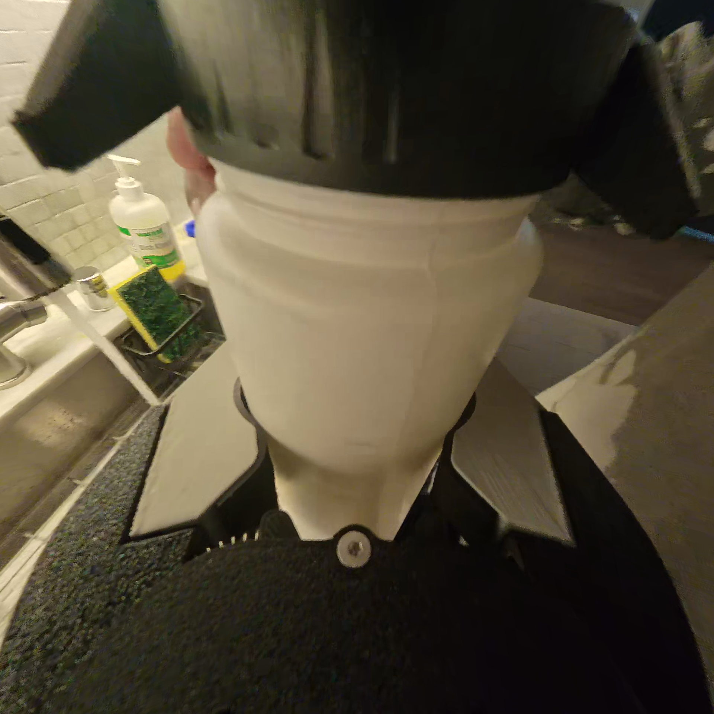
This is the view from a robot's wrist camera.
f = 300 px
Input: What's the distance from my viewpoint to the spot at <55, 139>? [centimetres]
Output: 3.8 centimetres
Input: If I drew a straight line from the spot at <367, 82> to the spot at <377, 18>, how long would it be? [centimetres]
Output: 0.5 centimetres
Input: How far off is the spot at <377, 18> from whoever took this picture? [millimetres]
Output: 29 millimetres
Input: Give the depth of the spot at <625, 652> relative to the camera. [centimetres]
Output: 4.4 centimetres
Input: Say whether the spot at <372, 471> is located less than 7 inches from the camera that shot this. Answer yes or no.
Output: Yes
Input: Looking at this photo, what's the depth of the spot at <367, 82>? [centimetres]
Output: 3.1 centimetres
